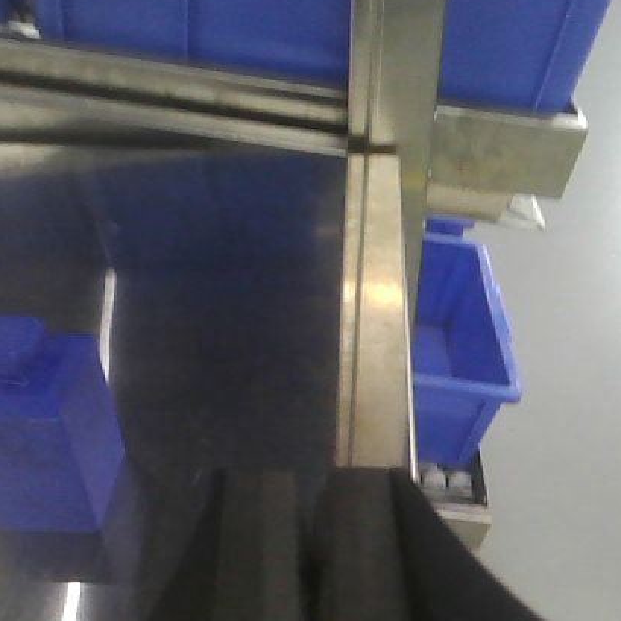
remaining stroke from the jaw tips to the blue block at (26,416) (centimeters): 13.1
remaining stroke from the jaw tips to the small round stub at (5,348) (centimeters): 14.4
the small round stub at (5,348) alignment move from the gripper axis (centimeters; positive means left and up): [10.6, -3.5]
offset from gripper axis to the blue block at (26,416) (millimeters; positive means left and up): [97, -55]
